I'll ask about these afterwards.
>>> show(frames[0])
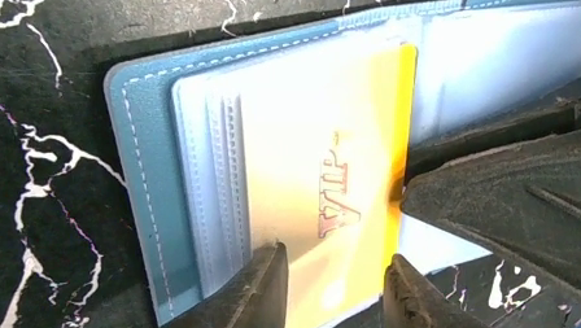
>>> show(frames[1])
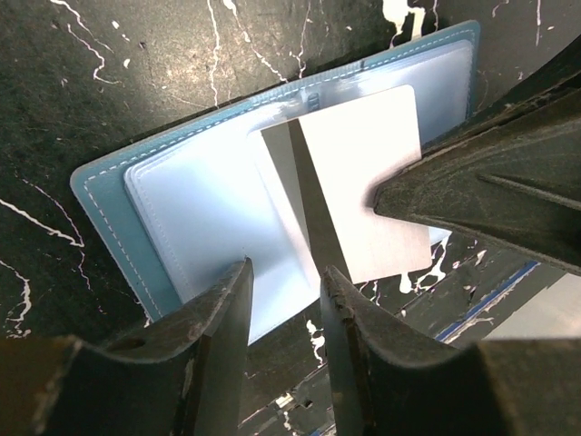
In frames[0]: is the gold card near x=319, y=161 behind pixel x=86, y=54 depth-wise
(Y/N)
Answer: Y
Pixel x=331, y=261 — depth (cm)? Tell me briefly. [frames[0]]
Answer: I'd say 16.7 centimeters.
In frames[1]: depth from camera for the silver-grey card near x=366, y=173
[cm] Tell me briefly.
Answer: About 14.3 centimeters from the camera.
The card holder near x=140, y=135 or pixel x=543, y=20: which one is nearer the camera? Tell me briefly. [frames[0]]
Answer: It's the card holder near x=140, y=135.
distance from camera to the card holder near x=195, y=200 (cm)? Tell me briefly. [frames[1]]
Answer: Close to 12.8 centimeters.
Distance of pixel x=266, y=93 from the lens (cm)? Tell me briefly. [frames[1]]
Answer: Close to 12.8 centimeters.
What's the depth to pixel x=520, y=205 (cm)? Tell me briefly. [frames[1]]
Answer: That's 13.6 centimeters.
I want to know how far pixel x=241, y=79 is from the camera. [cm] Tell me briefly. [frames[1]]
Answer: I'd estimate 12.2 centimeters.
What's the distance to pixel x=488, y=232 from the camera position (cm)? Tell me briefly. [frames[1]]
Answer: Around 14.1 centimeters.
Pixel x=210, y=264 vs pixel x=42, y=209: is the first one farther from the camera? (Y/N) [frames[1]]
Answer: Y
